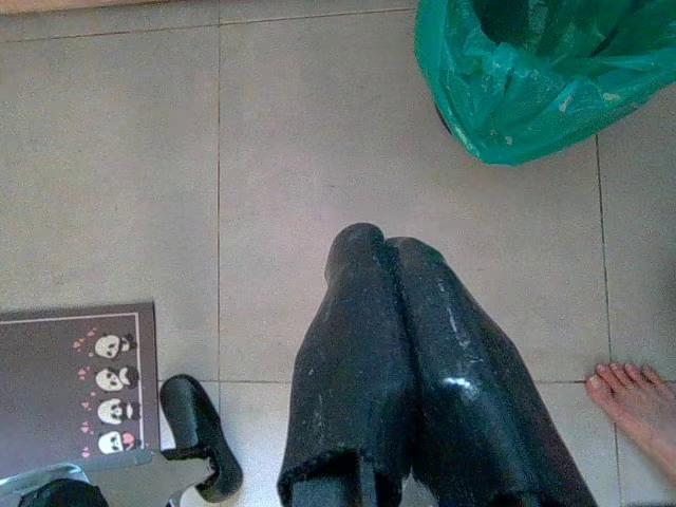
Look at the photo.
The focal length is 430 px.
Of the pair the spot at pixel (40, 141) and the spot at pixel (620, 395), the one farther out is the spot at pixel (40, 141).
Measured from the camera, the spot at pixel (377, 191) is 66.3 cm away.
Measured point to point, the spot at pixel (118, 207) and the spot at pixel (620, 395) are 83.7 cm apart.
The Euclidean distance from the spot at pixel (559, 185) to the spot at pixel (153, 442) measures 75.3 cm.
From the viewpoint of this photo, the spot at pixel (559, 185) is 65.2 cm away.
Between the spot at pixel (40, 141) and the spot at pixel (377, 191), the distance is 60.3 cm.
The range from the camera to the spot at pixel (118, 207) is 70.7 cm.
